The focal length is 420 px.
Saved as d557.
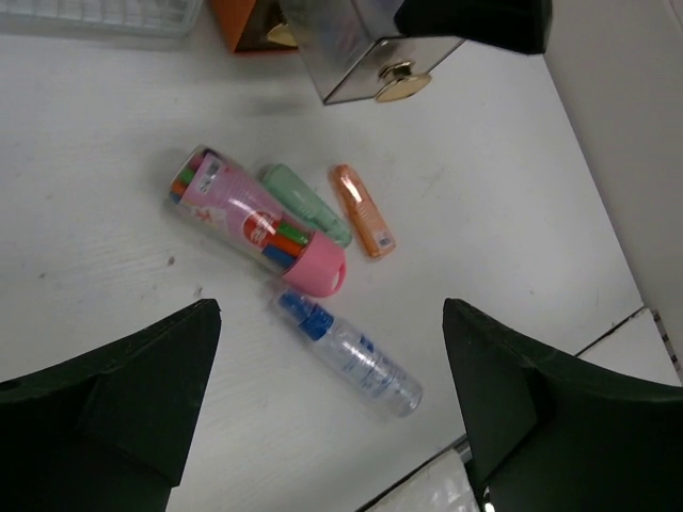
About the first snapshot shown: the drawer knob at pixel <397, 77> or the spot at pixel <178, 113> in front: the drawer knob at pixel <397, 77>
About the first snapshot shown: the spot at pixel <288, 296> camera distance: 11 inches
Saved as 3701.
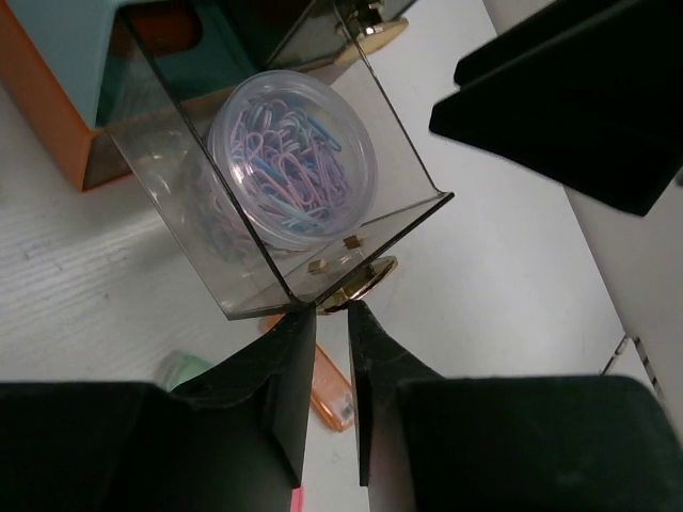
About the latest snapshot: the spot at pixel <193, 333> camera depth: 9 inches
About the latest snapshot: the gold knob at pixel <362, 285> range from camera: 6 inches
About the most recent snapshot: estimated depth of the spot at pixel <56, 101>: 6 inches
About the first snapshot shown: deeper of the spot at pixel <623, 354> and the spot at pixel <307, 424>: the spot at pixel <623, 354>
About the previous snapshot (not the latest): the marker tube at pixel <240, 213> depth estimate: 10 inches
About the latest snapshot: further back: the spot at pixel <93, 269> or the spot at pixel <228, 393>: the spot at pixel <93, 269>
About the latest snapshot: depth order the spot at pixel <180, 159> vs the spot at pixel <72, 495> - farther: the spot at pixel <180, 159>
